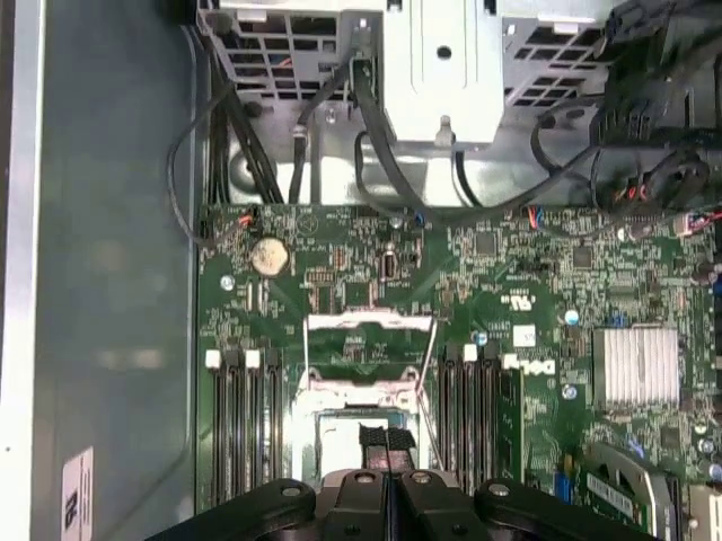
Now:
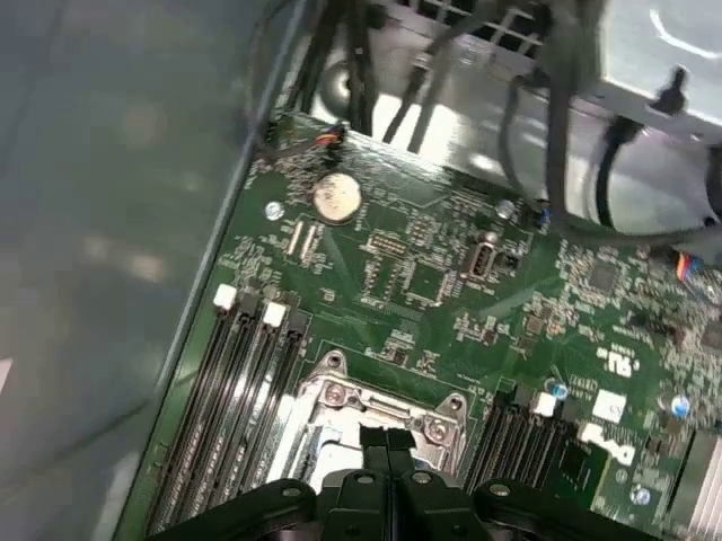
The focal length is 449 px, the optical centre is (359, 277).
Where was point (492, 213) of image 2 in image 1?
[387, 227]
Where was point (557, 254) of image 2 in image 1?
[447, 239]
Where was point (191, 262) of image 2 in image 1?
[179, 343]
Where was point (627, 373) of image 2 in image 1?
[528, 307]
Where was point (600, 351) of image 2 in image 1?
[503, 298]
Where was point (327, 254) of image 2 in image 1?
[278, 300]
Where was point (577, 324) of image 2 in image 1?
[478, 285]
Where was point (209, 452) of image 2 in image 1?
[242, 477]
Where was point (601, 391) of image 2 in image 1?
[515, 327]
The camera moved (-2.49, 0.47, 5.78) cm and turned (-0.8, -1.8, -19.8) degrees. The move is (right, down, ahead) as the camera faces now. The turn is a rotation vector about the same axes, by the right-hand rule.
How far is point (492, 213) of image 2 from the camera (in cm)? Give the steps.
Match in image 1: (387, 227)
Lens distortion: small
With the camera's turn undone = (387, 227) rotated by (0.8, 1.8, 19.8) degrees = (417, 236)
Disparity in x = 417 - 492 = -75 px
Pixels from centre = 417 - 359 = 58 px
Depth = (focal length · move right - pixels from centre · move ahead) / disparity = (449 · (-2.49) - 58 · 5.78) / (-75) = (-1118.01 - 335.24) / (-75) = -1453.25 / (-75) = 19.4 cm
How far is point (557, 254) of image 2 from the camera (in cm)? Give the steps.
Match in image 1: (447, 239)
Lens distortion: small
With the camera's turn undone = (447, 239) rotated by (0.8, 1.8, 19.8) degrees = (470, 267)
Disparity in x = 470 - 557 = -87 px
Pixels from centre = 470 - 359 = 111 px
Depth = (focal length · move right - pixels from centre · move ahead) / disparity = (449 · (-2.49) - 111 · 5.78) / (-87) = (-1118.01 - 641.58) / (-87) = -1759.59 / (-87) = 20.2 cm
